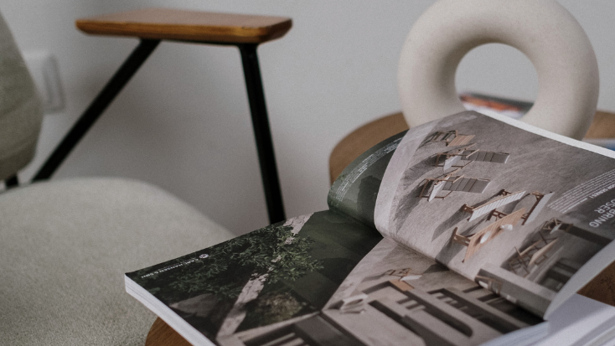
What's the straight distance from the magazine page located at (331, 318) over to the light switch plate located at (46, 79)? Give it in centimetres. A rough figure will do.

92cm

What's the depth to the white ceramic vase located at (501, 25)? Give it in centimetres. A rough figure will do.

104cm

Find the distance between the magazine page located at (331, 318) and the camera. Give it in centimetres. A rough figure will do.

80cm

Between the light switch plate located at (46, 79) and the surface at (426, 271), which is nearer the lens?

The surface at (426, 271)

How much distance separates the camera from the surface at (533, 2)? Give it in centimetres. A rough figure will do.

102cm

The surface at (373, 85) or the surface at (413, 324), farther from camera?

The surface at (373, 85)

